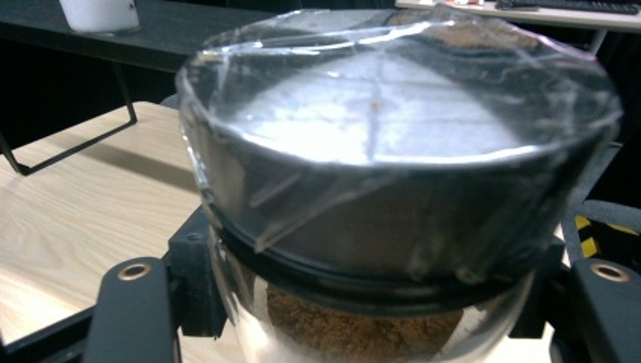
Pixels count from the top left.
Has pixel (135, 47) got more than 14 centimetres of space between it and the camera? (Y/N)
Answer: Y
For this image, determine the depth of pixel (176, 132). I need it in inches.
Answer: roughly 21.8 inches
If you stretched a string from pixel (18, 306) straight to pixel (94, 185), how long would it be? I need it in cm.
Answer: roughly 18.1 centimetres
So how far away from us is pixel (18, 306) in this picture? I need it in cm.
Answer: roughly 28.2 centimetres
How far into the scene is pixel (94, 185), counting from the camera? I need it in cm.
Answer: roughly 42.7 centimetres
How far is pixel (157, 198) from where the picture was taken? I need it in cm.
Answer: roughly 40.7 centimetres
